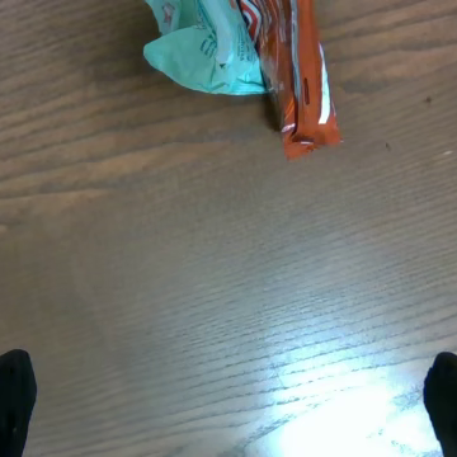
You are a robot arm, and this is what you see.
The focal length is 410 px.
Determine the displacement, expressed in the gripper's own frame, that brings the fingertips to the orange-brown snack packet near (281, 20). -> Right: 1.3 inches, up: 3.0 inches and forward: 7.6 inches.
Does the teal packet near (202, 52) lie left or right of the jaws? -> Left.
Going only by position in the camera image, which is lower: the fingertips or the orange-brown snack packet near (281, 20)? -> The fingertips.
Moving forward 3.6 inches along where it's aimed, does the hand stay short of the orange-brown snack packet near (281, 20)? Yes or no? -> Yes.
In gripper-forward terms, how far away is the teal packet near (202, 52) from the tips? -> 6.8 inches.
